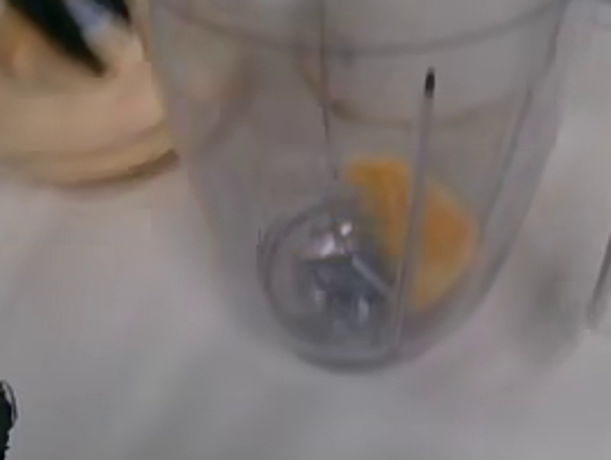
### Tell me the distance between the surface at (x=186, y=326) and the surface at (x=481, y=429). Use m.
0.111m

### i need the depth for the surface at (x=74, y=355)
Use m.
0.323m

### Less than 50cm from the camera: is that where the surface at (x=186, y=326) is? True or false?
true

